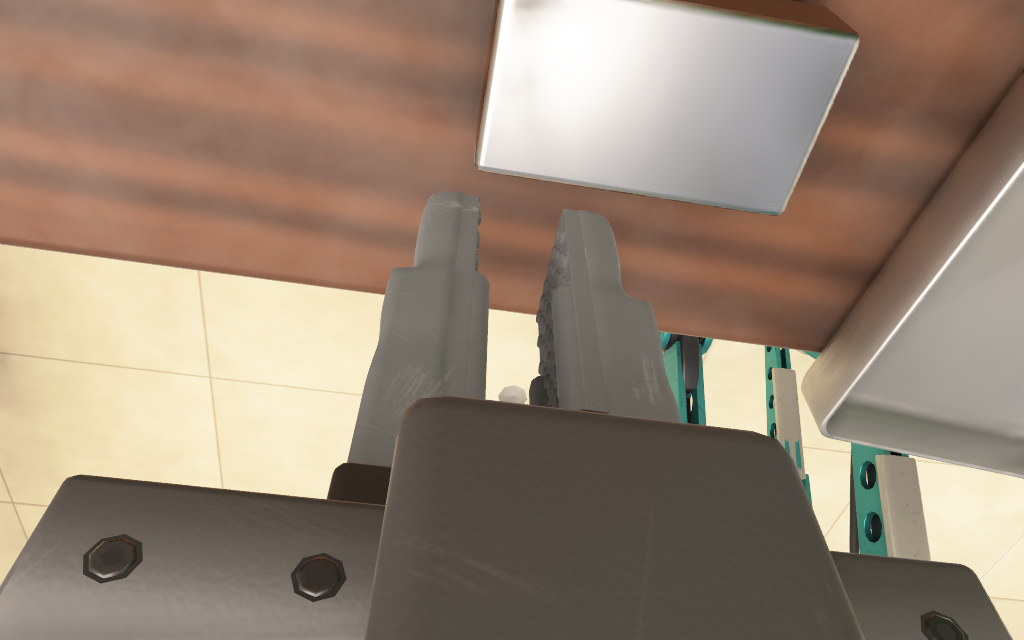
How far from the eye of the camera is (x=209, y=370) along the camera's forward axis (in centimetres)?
136.5

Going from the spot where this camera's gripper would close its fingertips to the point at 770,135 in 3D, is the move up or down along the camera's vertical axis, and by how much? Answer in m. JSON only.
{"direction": "up", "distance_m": 0.052}

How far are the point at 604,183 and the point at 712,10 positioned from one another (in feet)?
0.221

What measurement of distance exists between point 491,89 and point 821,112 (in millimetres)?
114

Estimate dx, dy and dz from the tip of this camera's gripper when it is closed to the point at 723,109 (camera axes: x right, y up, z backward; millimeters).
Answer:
(73, 59, -95)

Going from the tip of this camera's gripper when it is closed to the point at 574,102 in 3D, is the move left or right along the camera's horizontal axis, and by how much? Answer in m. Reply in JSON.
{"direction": "right", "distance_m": 0.022}

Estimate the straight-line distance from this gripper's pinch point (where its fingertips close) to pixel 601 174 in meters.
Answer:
0.122

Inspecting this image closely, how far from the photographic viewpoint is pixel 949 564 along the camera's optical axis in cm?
8.0

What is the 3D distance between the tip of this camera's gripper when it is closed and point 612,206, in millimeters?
168

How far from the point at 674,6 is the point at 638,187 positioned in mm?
64

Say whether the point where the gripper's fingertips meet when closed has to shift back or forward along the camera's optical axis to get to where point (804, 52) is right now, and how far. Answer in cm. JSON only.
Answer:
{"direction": "forward", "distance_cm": 8.3}

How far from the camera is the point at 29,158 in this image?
301 mm

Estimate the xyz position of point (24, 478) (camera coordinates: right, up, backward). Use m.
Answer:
(-1.028, -0.334, -1.551)

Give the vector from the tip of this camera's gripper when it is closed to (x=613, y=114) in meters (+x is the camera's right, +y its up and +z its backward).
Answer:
(0.035, 0.058, -0.096)

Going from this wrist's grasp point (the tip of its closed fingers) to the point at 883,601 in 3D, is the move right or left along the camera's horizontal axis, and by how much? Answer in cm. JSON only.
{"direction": "right", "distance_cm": 3.8}

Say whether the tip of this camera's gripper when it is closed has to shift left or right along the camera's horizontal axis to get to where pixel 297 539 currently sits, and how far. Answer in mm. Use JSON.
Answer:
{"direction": "left", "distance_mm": 20}

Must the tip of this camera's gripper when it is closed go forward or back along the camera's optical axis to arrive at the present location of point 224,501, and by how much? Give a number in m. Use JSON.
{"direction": "back", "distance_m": 0.087}

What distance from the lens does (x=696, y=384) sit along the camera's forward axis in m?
0.705

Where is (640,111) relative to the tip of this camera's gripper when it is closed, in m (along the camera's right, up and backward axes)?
(0.045, 0.058, -0.096)

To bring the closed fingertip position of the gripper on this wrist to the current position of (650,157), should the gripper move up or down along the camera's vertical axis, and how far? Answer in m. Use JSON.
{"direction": "up", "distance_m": 0.045}
